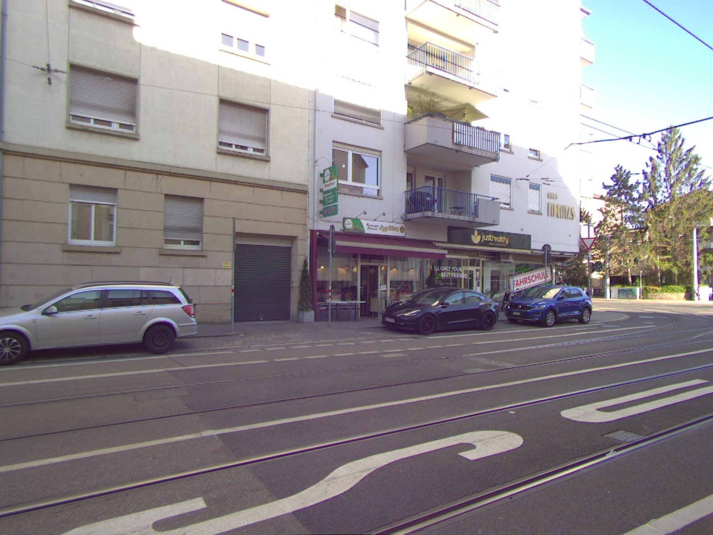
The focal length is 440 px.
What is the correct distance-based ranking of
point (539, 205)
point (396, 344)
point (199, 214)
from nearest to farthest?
point (396, 344) → point (199, 214) → point (539, 205)

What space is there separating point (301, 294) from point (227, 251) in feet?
9.73

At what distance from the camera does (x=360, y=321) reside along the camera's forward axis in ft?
50.5

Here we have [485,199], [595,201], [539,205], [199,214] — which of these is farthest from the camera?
[595,201]

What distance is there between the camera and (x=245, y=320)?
14.4 m

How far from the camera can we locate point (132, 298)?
30.8 feet

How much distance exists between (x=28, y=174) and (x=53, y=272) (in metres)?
2.56

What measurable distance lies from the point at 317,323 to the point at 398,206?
6636 millimetres

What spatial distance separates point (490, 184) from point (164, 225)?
15.3 metres

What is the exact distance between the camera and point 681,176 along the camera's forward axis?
172 feet

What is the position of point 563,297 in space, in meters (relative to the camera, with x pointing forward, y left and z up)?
(17.88, -8.32, -1.15)

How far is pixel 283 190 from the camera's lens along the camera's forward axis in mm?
15473

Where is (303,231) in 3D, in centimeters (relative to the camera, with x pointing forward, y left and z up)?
(1592, 193, 127)

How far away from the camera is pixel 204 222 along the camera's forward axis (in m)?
14.0

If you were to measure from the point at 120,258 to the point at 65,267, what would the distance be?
138cm

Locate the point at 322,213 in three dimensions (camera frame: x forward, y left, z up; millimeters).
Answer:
(16385, 1269, 1921)

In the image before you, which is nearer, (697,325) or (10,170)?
(10,170)

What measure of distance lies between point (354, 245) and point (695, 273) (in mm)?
62811

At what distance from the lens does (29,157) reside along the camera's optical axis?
1145 cm

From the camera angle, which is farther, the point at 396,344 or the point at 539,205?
the point at 539,205

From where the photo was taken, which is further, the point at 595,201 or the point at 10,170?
the point at 595,201

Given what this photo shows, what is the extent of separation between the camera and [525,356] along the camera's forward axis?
8680mm

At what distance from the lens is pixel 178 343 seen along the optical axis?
1031 centimetres
